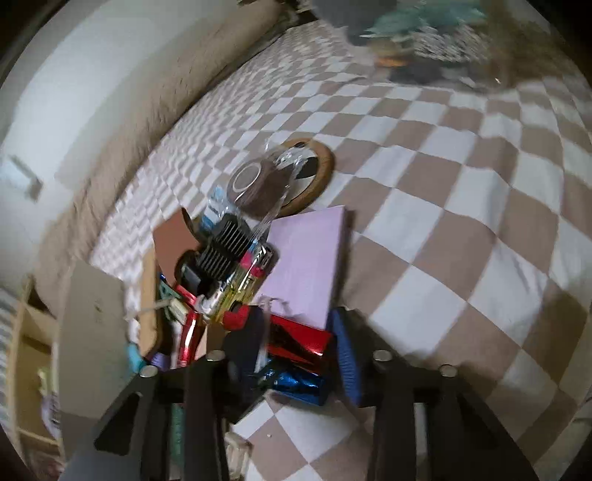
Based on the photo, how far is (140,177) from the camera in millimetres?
640

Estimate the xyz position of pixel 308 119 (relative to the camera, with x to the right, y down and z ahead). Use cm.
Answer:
(1.2, -15.6, 23.1)

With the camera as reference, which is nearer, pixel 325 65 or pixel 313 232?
pixel 313 232

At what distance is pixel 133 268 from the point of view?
0.333 metres

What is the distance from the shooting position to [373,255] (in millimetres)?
125

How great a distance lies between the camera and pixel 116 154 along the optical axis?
655 mm

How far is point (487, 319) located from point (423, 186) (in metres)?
0.088

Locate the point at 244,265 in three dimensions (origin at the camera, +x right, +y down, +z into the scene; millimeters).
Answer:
(-38, 8, 160)

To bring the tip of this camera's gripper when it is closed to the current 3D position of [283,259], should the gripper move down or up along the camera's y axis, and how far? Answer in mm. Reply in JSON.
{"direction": "up", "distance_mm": 33}

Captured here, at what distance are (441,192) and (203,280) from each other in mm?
180

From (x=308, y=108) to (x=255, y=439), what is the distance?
334mm

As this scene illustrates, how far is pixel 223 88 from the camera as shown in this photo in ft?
1.938

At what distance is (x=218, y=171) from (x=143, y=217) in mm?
266

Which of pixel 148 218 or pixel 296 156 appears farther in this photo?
pixel 148 218

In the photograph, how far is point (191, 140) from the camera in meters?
0.463

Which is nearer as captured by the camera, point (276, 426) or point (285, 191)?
point (276, 426)

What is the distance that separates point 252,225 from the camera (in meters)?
0.174

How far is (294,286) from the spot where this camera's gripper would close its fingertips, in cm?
2.0

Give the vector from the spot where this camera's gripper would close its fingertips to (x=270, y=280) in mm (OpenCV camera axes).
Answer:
(-20, -19, 23)

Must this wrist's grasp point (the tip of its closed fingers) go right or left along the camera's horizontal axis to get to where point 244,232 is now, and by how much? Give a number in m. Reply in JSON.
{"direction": "left", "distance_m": 0.041}

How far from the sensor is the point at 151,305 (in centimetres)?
20.2

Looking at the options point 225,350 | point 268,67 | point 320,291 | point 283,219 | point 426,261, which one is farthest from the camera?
point 268,67

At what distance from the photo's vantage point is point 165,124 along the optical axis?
67.5 cm

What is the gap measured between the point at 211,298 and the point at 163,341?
8.1cm

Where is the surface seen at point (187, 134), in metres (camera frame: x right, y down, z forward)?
(-0.314, -0.338, 0.526)

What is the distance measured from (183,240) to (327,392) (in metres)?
0.162

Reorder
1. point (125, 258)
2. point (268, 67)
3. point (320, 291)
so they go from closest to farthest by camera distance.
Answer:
point (320, 291)
point (125, 258)
point (268, 67)
